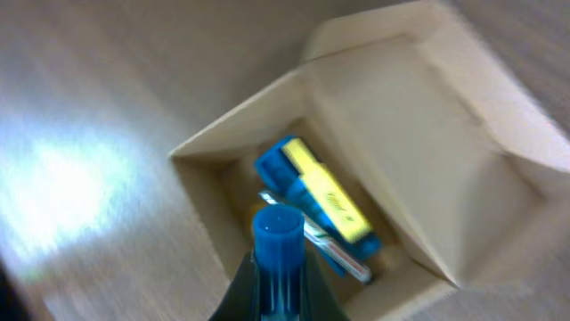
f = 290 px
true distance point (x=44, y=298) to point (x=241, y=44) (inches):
15.6
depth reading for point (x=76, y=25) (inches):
16.4
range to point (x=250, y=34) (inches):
14.1
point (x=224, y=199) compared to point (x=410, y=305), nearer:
point (x=410, y=305)
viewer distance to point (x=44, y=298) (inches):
13.8
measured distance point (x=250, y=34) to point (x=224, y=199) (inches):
8.1
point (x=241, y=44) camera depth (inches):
14.1
